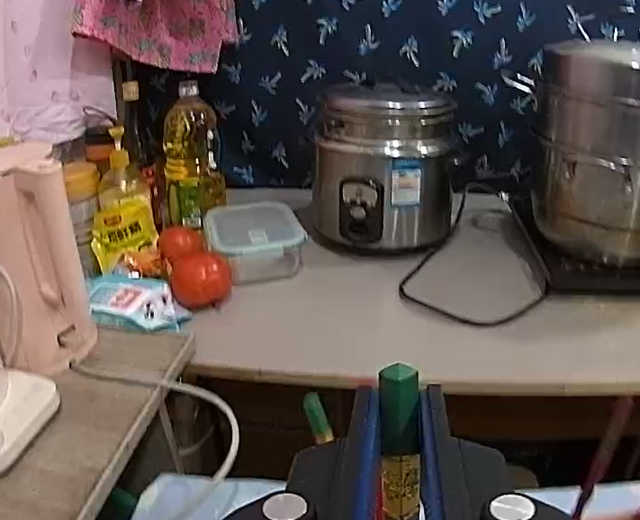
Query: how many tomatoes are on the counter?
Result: two
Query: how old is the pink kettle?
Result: can't tell from the photo
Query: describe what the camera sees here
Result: A kitchen counter with cookware, bottles, tomatoes and packets along a dark patterned wall, with a pink kettle at the left and a gripper holding a green and gold object in front.
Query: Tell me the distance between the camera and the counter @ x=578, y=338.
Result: 67.2 cm
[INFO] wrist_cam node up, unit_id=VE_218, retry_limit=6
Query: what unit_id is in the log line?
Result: VE_218
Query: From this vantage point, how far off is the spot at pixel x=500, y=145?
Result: 110.7 cm
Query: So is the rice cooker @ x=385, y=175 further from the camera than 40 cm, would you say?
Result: Yes
